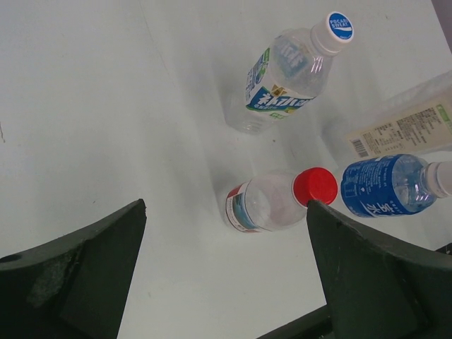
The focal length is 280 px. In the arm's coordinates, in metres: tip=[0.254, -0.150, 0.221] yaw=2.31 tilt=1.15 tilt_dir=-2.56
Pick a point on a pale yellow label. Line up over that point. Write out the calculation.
Pale yellow label: at (422, 127)
Going straight down, the gripper lands at: (171, 224)
Offset right in the picture ≈ 0.254 m
Offset up in the picture ≈ 0.101 m
Picture right, in the arm's axes = (cos(yaw), sin(yaw)) = (cos(2.31), sin(2.31)) = (-0.674, 0.739)
Picture up, in the arm's axes = (-sin(yaw), cos(yaw)) = (-0.739, -0.674)
Move = offset right * picture right + offset up * picture up = 0.254 * (-0.674, 0.739) + 0.101 * (-0.739, -0.674) = (-0.246, 0.120) m
Target = tip + move = (0.254, -0.150) + (-0.246, 0.120) = (0.008, -0.030) m
Length of the move = sqrt((-0.246)^2 + 0.120^2) = 0.274 m
Lined up before the move (within 0.02 m)? 0.274 >= 0.02, so no
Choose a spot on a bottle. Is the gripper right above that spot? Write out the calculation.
Bottle: at (289, 74)
Going straight down, the gripper lands at: (171, 224)
Offset right in the picture ≈ 0.086 m
Offset up in the picture ≈ 0.135 m
Picture right, in the arm's axes = (cos(yaw), sin(yaw)) = (cos(2.31), sin(2.31)) = (-0.674, 0.739)
Picture up, in the arm's axes = (-sin(yaw), cos(yaw)) = (-0.739, -0.674)
Move = offset right * picture right + offset up * picture up = 0.086 * (-0.674, 0.739) + 0.135 * (-0.739, -0.674) = (-0.158, -0.027) m
Target = tip + move = (0.254, -0.150) + (-0.158, -0.027) = (0.096, -0.177) m
Length of the move = sqrt((-0.158)^2 + (-0.027)^2) = 0.160 m
Lined up (within 0.02 m)? 0.160 >= 0.02, so no
